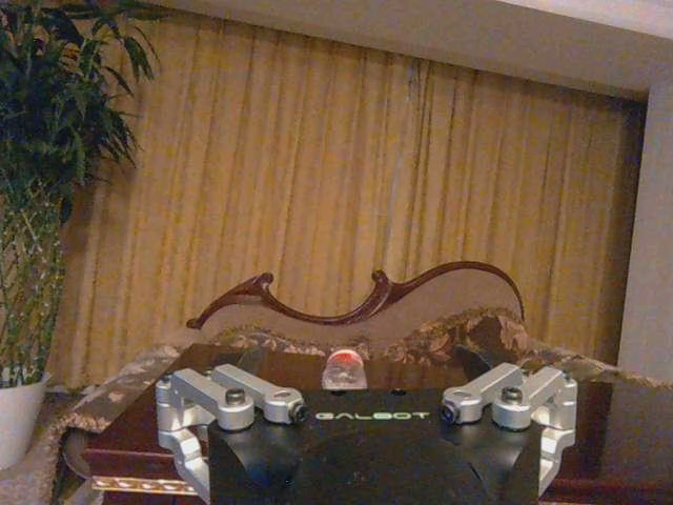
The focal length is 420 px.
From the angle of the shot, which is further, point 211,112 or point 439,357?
point 211,112

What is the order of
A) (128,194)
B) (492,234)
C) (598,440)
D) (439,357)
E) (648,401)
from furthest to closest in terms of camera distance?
1. (492,234)
2. (128,194)
3. (439,357)
4. (648,401)
5. (598,440)

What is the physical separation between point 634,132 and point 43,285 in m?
3.67

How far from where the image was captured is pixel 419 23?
2181 millimetres

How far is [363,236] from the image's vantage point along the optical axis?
2.59m

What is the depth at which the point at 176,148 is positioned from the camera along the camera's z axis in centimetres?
243.9

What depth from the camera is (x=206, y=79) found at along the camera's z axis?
2.46m

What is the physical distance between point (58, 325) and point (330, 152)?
1872 mm

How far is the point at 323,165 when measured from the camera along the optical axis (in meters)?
2.56

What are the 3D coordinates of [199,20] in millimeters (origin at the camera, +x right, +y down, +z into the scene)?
(-819, -1413, 2445)

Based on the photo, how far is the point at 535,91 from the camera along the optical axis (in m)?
2.79

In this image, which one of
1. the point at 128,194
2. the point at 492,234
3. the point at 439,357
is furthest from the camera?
the point at 492,234

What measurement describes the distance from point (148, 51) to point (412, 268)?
6.711 feet

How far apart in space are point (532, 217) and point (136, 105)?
8.510ft

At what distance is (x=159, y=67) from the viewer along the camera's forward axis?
241.7 centimetres

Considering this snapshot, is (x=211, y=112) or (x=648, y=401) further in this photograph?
(x=211, y=112)

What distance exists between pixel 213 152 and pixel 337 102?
0.81 meters

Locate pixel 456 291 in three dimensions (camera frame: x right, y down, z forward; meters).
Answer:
(0.604, 0.171, 2.088)

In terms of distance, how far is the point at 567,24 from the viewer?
199.1 cm

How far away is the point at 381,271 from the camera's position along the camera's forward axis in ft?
6.88

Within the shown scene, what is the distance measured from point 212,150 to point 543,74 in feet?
6.85

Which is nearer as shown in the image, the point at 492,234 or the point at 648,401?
the point at 648,401

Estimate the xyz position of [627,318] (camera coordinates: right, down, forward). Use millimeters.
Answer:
(1712, 355, 2418)
